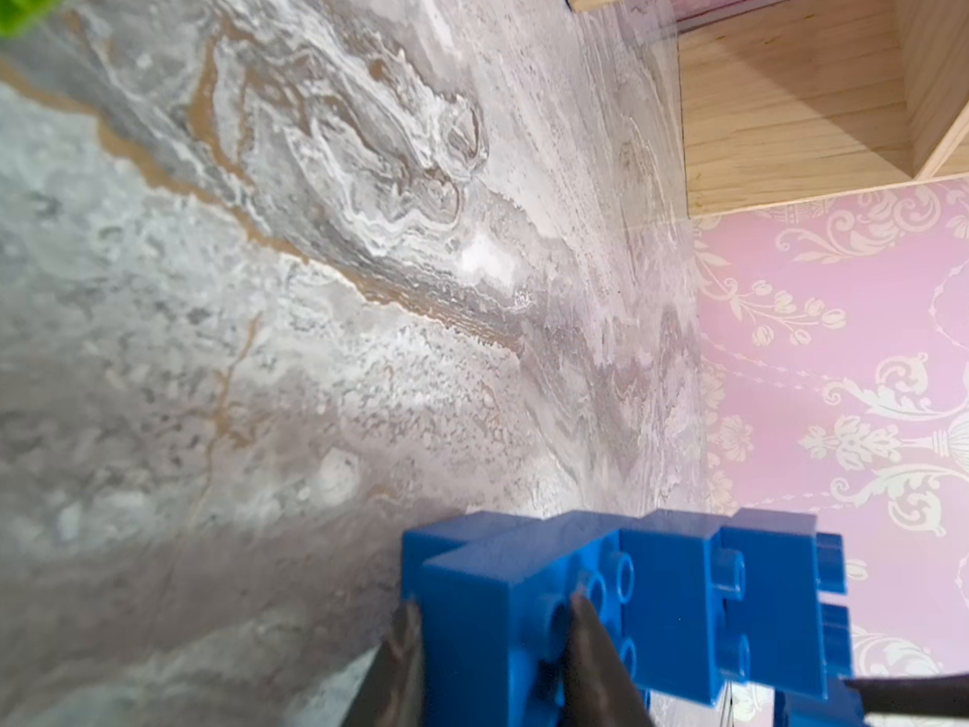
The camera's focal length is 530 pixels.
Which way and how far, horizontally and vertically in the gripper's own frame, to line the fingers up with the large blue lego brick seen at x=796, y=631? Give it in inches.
In the gripper frame, pointing the fingers straight at the large blue lego brick seen at x=796, y=631 calls for a shift of 2.6 in right and 0.8 in down.
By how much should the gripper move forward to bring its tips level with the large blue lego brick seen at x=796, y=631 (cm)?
In the gripper's forward direction, the gap from the tips to the large blue lego brick seen at x=796, y=631 measures 1.2 cm.
